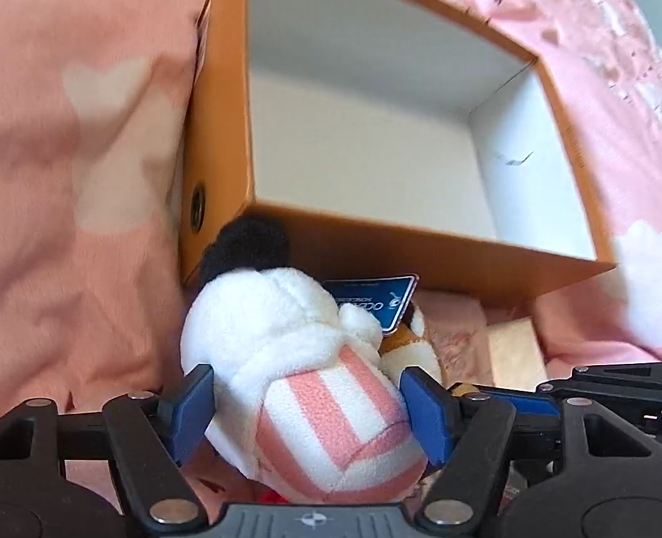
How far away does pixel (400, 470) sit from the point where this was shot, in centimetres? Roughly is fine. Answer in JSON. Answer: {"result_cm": 13}
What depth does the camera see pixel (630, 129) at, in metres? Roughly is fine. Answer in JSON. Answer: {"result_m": 0.44}
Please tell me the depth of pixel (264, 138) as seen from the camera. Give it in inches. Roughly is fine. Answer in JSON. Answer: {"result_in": 13}
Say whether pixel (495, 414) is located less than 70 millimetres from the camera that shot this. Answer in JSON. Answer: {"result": false}
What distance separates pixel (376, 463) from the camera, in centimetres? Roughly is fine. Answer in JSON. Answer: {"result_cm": 12}
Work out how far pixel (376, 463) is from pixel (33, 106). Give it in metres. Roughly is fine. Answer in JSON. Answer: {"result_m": 0.19}
